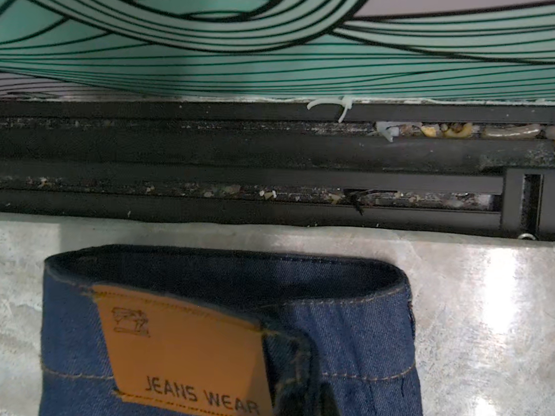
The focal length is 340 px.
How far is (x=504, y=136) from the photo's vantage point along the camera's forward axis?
15.8 cm

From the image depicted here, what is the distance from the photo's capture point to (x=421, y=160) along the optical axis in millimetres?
166

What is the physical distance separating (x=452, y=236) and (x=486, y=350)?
0.185 ft

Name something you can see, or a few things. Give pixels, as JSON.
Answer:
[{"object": "waistband", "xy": [230, 271]}]

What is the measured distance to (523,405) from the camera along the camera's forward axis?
6.31 inches

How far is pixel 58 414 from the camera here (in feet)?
0.416

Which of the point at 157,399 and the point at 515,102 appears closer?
the point at 157,399

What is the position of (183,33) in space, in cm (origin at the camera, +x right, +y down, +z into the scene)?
(-3.2, -5.6, 11.9)

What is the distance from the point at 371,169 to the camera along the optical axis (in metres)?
0.170

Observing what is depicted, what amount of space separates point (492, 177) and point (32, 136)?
0.251 m

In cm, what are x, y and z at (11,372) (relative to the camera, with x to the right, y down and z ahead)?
(-15.8, 9.1, 21.2)

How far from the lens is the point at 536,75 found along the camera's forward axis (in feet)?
0.410

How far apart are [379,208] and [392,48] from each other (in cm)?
7.6

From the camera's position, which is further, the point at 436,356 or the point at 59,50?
the point at 436,356

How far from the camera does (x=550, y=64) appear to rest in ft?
0.384

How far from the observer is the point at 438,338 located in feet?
0.548

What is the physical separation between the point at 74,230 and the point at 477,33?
21.2 centimetres
